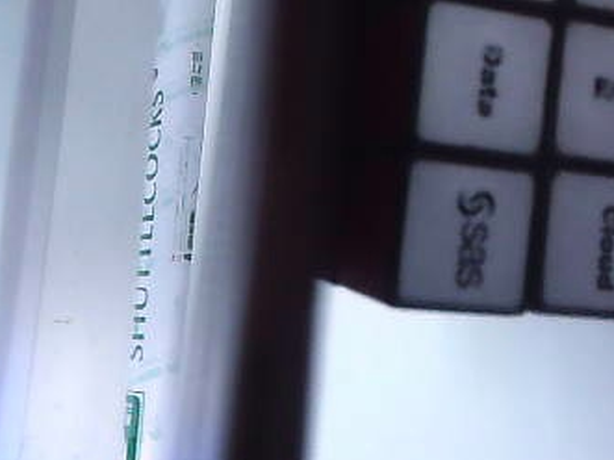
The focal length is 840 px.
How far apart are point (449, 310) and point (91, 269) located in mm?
594

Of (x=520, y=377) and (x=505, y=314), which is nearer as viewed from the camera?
(x=505, y=314)

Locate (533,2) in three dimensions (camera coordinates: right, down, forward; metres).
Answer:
(0.028, -0.028, 0.103)

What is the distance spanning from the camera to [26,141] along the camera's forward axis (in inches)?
25.63

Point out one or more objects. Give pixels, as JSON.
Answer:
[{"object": "phone", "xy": [288, 195]}]

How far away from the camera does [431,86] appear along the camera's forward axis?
0.10m

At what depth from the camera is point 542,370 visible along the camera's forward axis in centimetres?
17.0

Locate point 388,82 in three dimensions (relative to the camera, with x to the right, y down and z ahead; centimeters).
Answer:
(1.0, -1.8, 10.5)

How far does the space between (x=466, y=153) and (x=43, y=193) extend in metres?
0.60

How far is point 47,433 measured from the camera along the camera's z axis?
0.66m

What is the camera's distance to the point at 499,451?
0.598 ft

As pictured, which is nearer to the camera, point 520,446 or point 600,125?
point 600,125

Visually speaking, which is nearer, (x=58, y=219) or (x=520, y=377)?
(x=520, y=377)

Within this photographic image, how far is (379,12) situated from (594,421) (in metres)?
0.09

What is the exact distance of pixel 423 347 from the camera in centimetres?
21.7

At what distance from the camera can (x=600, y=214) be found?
0.11m

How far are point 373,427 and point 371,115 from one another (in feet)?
0.49

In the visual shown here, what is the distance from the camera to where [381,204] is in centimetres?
10.4
